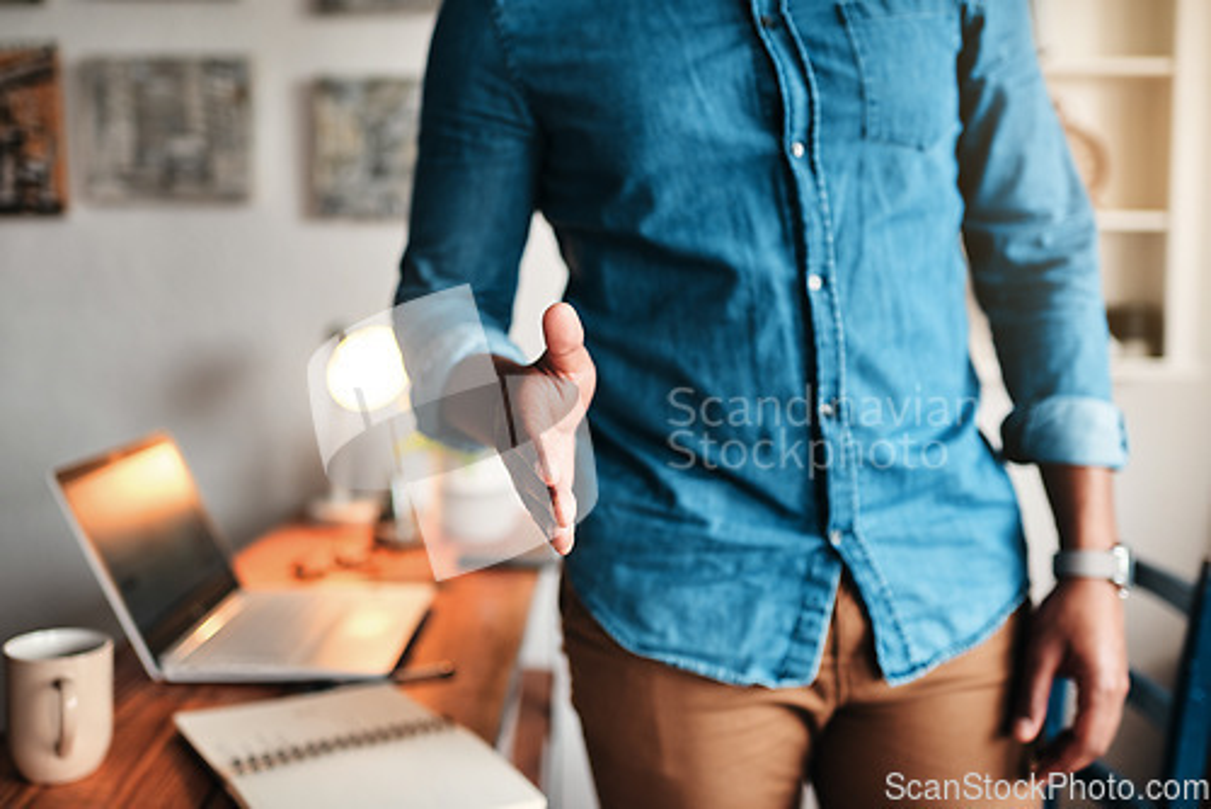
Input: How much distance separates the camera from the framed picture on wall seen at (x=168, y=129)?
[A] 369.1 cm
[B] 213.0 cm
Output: [B] 213.0 cm
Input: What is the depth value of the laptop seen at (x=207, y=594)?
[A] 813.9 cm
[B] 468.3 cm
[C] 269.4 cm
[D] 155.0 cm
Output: [D] 155.0 cm
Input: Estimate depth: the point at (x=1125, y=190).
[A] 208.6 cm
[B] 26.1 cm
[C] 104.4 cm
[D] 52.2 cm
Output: [A] 208.6 cm
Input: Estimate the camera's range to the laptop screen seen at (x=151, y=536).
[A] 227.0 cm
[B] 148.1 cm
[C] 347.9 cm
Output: [B] 148.1 cm
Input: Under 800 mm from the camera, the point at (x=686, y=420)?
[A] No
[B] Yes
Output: [A] No
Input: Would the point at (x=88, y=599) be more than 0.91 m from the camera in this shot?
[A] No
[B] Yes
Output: [B] Yes
